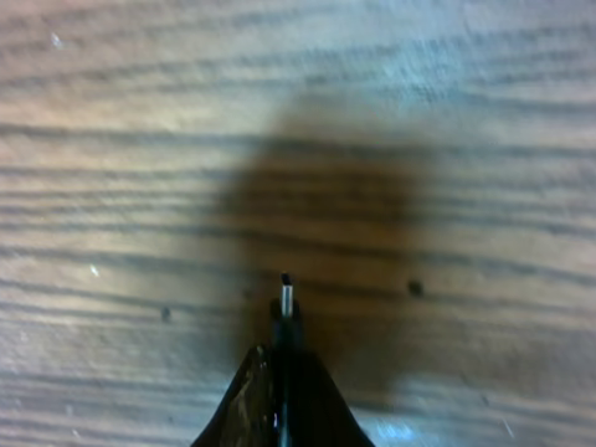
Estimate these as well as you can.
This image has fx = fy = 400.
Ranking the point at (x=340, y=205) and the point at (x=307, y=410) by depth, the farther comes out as the point at (x=340, y=205).
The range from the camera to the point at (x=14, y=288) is 10.6 centimetres.
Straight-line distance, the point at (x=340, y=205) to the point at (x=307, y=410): 4.4 centimetres.
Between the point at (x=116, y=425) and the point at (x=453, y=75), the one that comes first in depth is the point at (x=453, y=75).
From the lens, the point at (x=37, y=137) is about 9.9 centimetres away.
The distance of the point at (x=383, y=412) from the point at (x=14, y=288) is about 10.1 centimetres.
